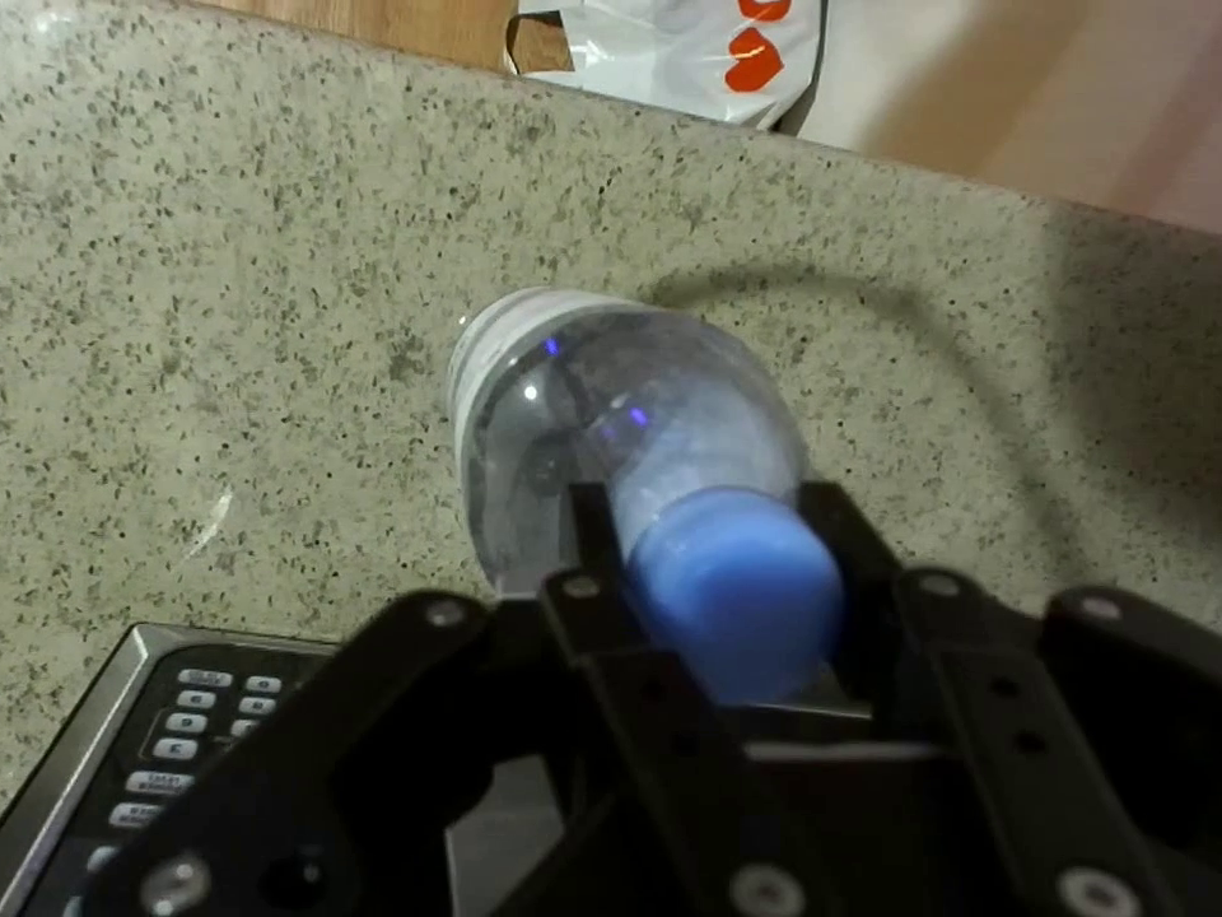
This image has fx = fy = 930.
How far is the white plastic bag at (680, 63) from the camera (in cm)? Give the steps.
Physical span ≈ 27.0 cm
Endpoints: (573, 63), (814, 63)
Apparent span = 814 - 573 = 241 px
Distance = focal length · physical span / apparent span = 930 · 27.0 / 241 = 104.2 cm
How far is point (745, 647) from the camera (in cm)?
14.2
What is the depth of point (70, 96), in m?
0.335
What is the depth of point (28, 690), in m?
0.378
